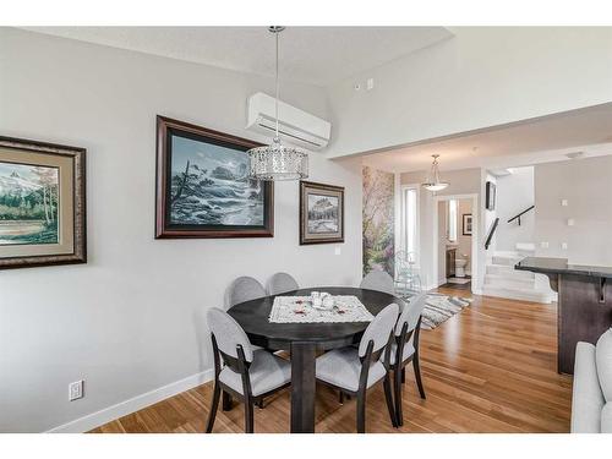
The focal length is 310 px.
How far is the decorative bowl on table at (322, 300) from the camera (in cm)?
233.4
